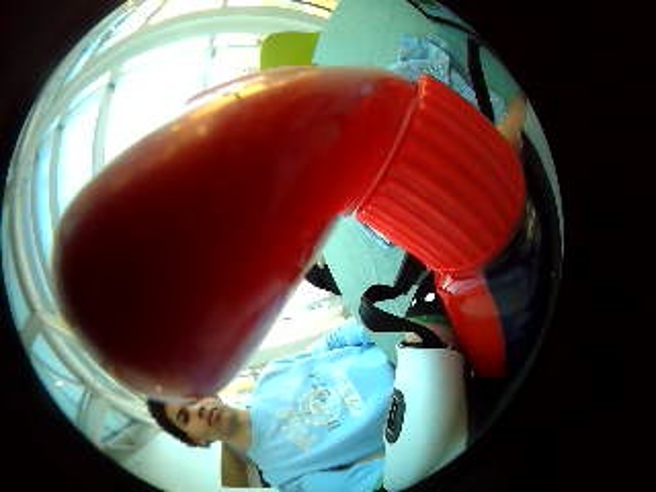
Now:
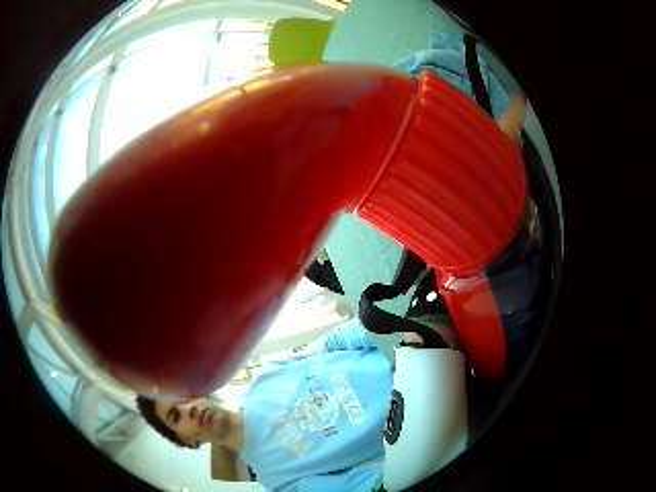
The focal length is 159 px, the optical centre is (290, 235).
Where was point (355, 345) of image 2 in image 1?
[355, 342]
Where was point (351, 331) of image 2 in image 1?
[349, 328]
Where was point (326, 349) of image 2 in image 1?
[328, 347]
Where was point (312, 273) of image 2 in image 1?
[312, 276]
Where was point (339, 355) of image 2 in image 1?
[340, 352]
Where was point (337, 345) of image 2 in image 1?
[337, 343]
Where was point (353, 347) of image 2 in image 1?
[353, 344]
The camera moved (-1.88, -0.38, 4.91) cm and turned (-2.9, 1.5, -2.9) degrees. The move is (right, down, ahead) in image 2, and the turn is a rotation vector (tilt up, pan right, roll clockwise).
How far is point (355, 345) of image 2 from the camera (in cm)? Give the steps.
In image 1: (355, 342)
Lens distortion: too large to triangulate
Depth by eye ≈ 39.2 cm
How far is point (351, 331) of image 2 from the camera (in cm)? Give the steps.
In image 1: (349, 328)
Lens distortion: too large to triangulate
Depth by eye ≈ 42.2 cm
